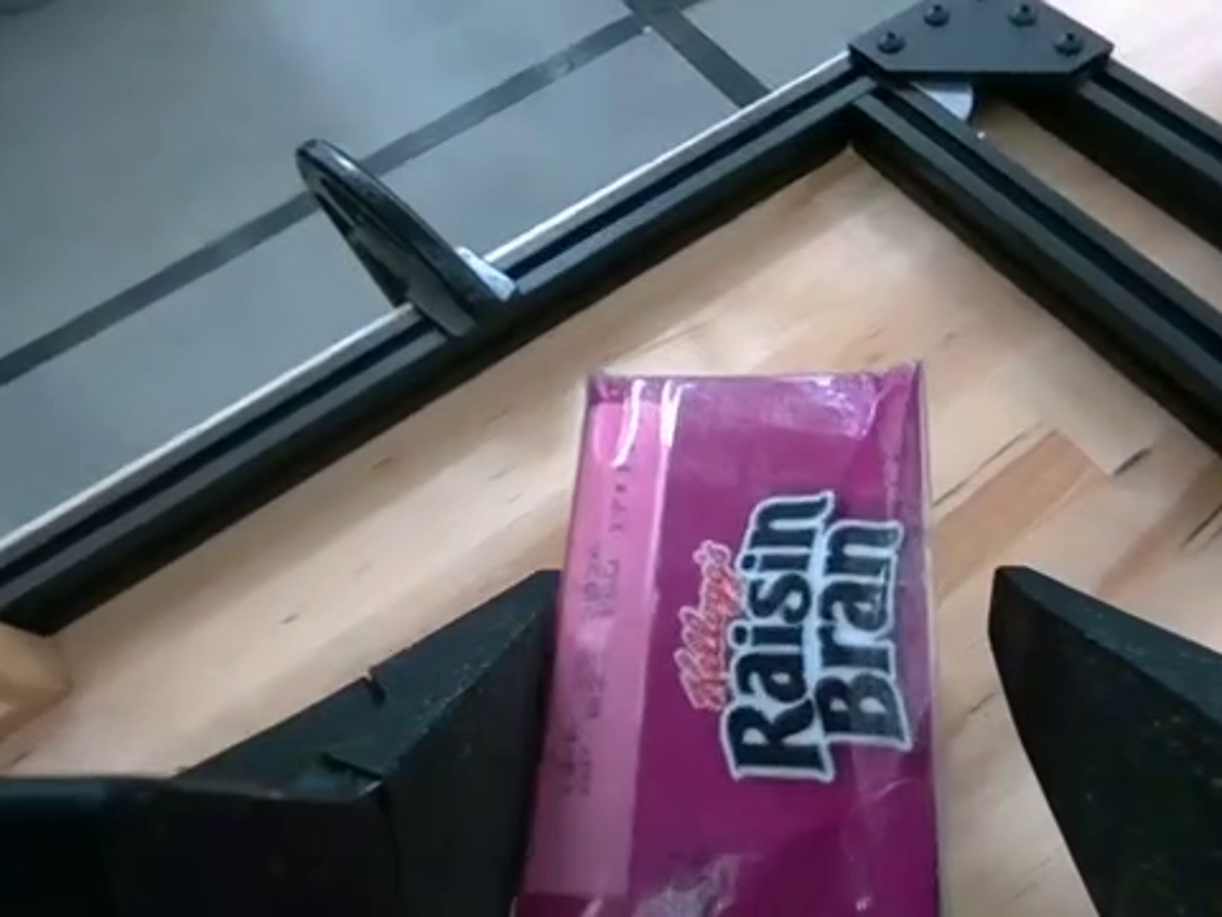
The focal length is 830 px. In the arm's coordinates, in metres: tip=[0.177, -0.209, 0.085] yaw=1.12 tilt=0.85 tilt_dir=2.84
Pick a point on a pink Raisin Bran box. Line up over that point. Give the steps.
Pink Raisin Bran box: at (749, 640)
Spot straight below the gripper: (795, 601)
Offset right in the picture ~ -0.003 m
Offset up in the picture ~ -0.009 m
Picture right, in the arm's axes = (cos(yaw), sin(yaw)) = (cos(1.12), sin(1.12)) = (0.436, 0.900)
Picture up, in the arm's axes = (-sin(yaw), cos(yaw)) = (-0.900, 0.436)
Move = offset right * picture right + offset up * picture up = -0.003 * (0.436, 0.900) + (-0.009) * (-0.900, 0.436) = (0.007, -0.007) m
Goal = tip + move = (0.177, -0.209) + (0.007, -0.007) = (0.184, -0.216) m
Distance to move = sqrt(0.007**2 + (-0.007)**2) = 0.010 m
Lined up before moving (within 0.02 m)? 0.010 < 0.02, so yes
